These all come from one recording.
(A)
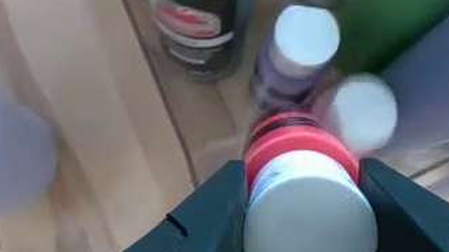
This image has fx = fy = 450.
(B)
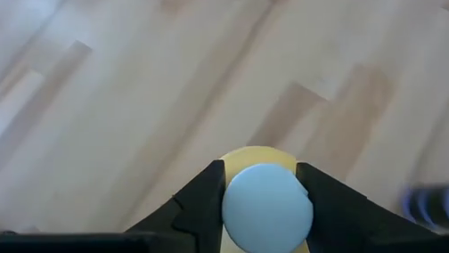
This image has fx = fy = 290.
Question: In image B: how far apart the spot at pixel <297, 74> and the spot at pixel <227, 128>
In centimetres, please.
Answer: 8.6

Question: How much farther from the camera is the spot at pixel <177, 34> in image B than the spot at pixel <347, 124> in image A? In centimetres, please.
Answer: 12.8

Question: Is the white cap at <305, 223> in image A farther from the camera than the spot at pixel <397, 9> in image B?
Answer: No

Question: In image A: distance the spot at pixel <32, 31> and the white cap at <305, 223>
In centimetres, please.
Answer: 24.8

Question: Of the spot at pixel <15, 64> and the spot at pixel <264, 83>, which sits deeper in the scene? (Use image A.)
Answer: spot at pixel <15, 64>

